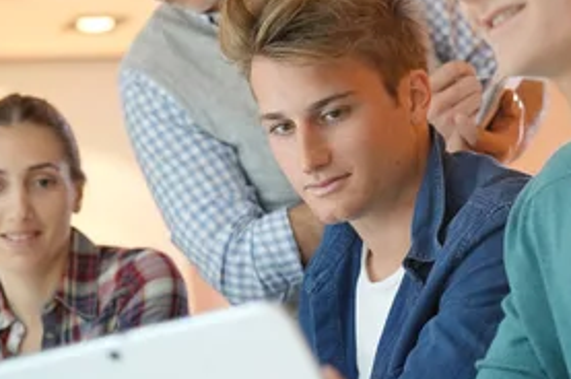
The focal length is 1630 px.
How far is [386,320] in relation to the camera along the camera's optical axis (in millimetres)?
1674

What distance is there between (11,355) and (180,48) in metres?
0.45

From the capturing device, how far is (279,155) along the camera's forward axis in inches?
67.7

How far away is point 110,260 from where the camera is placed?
205cm

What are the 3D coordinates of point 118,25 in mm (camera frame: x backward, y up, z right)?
(-2003, 200, -203)

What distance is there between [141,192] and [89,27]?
0.70 ft

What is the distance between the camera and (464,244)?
1.57 m

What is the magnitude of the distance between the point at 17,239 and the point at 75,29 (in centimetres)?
29

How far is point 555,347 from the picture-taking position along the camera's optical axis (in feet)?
4.49

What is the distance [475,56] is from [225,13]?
265 millimetres

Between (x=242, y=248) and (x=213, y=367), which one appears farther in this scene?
(x=242, y=248)

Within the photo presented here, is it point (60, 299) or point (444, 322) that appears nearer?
point (444, 322)

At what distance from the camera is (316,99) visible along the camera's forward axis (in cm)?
166

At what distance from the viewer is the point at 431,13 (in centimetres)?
168

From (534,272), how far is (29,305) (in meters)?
0.88

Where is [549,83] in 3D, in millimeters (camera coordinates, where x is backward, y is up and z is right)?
(-1352, 89, 221)

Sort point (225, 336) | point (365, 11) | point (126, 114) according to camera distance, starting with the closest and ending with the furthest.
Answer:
point (225, 336) → point (365, 11) → point (126, 114)

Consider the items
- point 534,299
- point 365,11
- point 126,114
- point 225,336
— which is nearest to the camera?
point 225,336

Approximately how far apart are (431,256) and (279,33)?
27 cm

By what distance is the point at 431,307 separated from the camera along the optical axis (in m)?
1.60

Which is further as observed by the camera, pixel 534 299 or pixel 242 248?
pixel 242 248

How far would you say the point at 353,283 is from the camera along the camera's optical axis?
1.75 metres

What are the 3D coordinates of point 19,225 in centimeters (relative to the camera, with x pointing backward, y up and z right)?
(-213, -5, -34)
